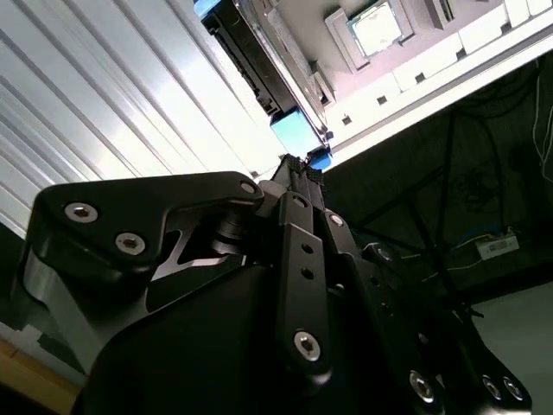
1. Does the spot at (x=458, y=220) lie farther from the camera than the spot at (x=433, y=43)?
Yes.
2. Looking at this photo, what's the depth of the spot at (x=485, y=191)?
Its depth is about 1295 mm.
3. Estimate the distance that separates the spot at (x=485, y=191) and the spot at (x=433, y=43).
I get 1195 mm.
